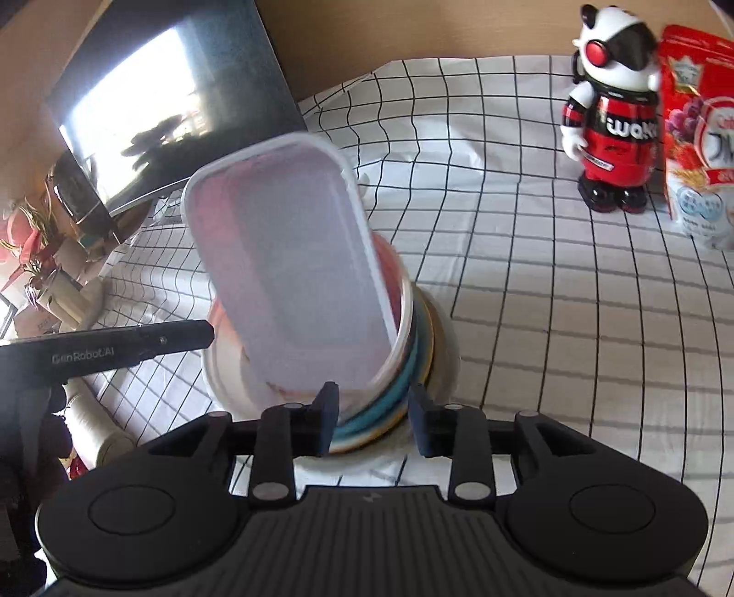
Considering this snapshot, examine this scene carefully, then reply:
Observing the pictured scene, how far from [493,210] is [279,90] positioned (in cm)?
30.7

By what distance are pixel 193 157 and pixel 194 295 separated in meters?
0.256

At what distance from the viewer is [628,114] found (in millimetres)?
220

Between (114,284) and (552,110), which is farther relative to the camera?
(114,284)

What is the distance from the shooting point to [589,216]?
1.104 ft

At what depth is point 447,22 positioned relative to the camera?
0.311m

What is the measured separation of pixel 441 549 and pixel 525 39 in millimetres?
478

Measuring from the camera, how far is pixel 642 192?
11.87 inches

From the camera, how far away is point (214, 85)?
0.368 m

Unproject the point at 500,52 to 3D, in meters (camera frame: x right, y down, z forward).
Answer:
(0.160, -0.325, 0.318)

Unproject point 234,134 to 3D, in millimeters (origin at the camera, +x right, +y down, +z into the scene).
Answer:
(-206, -263, 434)

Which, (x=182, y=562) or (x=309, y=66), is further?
(x=309, y=66)

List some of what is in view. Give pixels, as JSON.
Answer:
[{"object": "white tray", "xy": [294, 262]}]

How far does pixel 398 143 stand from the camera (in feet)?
1.442

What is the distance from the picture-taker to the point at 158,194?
0.608 m

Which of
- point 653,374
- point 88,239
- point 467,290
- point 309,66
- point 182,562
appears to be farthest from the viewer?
point 88,239

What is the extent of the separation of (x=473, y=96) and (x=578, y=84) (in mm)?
171

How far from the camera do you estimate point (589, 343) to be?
0.257m
